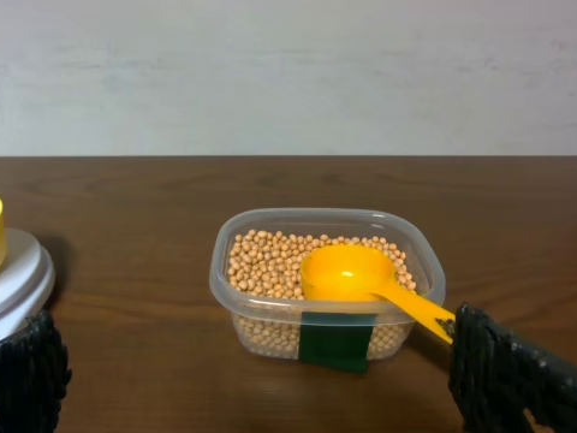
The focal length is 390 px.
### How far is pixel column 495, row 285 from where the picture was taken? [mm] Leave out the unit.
367

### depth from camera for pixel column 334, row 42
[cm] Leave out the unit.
53.4

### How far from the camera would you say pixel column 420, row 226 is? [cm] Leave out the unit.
44.8

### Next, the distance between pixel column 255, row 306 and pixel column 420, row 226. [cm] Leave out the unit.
26.7

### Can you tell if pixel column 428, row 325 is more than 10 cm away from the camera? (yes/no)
yes

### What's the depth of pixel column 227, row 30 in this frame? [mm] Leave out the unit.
516

